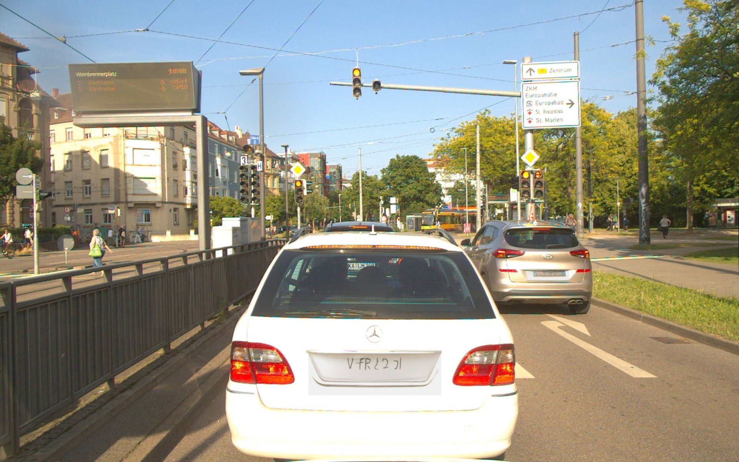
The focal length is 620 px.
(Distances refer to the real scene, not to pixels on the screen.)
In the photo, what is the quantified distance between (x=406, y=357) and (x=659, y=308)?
8.76m

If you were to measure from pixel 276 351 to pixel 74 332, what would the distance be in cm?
181

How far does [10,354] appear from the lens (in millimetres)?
3525

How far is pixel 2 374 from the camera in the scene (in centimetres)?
341

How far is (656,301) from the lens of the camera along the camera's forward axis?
11.1m

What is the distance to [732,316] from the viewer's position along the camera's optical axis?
30.4 ft

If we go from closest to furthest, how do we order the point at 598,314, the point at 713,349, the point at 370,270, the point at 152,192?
the point at 370,270
the point at 713,349
the point at 598,314
the point at 152,192

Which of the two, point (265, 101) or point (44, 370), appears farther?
point (265, 101)

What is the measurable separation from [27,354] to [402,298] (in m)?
2.25

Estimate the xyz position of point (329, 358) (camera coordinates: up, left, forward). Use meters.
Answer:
(-0.64, 0.24, 3.19)

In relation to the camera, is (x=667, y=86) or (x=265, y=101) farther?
(x=667, y=86)

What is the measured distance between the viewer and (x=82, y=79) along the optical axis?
27.3ft

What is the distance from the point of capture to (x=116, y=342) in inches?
198

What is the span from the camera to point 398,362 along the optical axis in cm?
353

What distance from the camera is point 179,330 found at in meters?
6.71

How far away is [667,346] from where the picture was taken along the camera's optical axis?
8150 millimetres

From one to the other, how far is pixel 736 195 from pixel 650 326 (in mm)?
68343

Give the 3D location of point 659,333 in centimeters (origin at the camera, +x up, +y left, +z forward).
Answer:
(-149, -418, 915)

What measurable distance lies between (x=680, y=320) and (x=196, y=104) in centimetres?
780

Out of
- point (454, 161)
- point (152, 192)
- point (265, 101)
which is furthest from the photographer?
point (152, 192)

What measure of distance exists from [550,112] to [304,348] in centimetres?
1719

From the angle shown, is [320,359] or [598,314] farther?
[598,314]

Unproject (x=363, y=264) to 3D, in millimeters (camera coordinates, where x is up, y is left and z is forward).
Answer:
(-202, 70, 3567)
